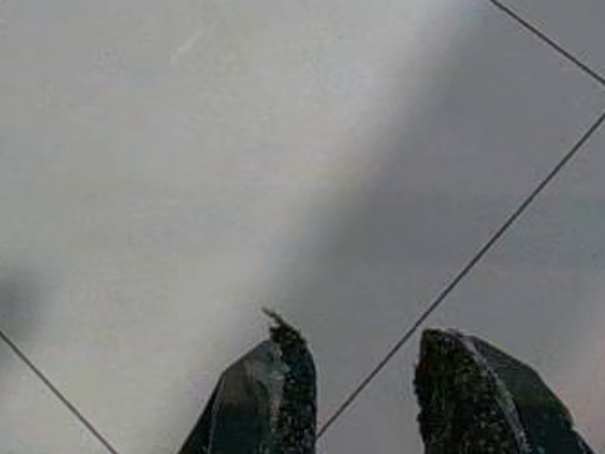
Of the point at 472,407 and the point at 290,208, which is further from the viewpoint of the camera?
the point at 290,208

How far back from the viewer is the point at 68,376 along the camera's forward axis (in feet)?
2.48

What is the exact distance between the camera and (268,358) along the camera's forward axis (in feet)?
0.31

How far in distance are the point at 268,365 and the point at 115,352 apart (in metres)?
0.69

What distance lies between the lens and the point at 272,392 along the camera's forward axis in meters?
0.09

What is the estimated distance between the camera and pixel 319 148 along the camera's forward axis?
2.448 feet

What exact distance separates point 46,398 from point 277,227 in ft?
0.98

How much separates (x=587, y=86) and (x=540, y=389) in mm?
705

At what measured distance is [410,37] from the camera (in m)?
0.76

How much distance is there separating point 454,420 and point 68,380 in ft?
2.37

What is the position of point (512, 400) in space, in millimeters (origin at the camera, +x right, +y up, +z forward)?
(24, -20, 83)

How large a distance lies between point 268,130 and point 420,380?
0.66 m

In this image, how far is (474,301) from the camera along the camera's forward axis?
708 millimetres

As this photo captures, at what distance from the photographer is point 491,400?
0.09m

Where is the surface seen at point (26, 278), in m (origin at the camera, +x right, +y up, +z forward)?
(-0.297, -0.055, 0.790)

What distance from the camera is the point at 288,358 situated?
0.308 ft

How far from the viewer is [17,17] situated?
0.84m

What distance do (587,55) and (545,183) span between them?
0.429 feet

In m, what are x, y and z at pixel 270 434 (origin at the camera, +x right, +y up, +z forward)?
(-0.004, -0.023, 0.080)
